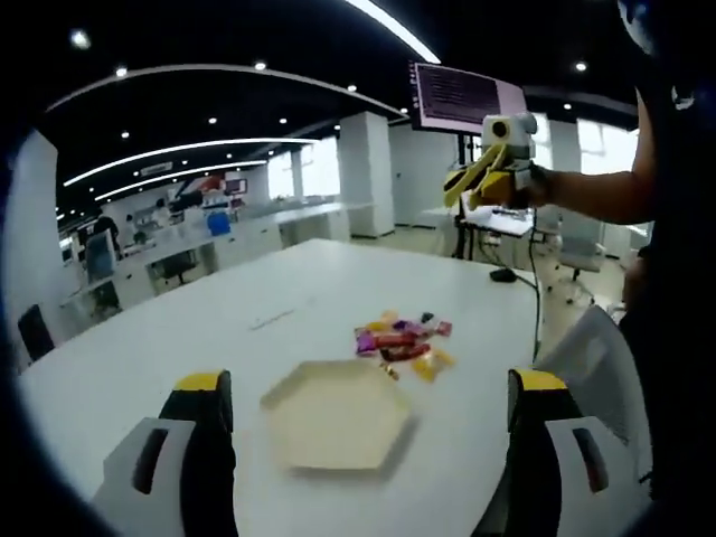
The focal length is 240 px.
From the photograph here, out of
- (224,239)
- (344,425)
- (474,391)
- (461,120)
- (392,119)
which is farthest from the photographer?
(392,119)

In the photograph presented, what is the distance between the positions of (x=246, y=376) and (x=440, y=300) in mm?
503

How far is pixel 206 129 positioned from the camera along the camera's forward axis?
3.214 meters

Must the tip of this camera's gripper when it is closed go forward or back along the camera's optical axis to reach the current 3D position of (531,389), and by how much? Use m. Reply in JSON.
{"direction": "back", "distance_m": 0.051}

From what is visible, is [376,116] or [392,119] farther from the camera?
[392,119]

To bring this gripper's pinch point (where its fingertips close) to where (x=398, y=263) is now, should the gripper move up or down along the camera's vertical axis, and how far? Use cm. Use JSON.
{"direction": "up", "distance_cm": 8.4}

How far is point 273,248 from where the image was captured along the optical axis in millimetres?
2549

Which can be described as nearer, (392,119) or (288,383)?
(288,383)

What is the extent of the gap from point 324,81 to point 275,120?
1.915m

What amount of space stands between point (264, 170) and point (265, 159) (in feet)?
1.941

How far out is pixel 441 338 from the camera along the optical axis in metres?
0.464

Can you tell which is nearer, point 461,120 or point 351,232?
point 461,120

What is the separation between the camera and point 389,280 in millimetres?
768

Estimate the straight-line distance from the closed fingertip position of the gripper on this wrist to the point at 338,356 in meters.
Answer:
0.334

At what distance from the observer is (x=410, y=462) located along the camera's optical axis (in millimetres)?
219

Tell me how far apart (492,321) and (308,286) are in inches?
21.96

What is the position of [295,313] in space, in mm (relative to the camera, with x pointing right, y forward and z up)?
(-189, 595, -109)

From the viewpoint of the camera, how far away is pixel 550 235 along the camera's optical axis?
3.079 m

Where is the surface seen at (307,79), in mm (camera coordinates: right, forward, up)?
(-844, 2398, 2663)

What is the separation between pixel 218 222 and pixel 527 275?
2.629 meters

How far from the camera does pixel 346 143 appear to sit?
4.328 metres

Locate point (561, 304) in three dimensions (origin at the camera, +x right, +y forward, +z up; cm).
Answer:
(191.5, 175.3, -32.5)

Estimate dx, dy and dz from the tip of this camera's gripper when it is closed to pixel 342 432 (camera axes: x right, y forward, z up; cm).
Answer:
(-3.1, 14.2, -16.6)

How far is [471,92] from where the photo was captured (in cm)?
72.5

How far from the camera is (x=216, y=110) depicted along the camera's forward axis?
2678 mm

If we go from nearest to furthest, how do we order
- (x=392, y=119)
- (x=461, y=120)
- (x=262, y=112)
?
(x=461, y=120)
(x=262, y=112)
(x=392, y=119)

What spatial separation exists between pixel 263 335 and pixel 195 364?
0.607ft
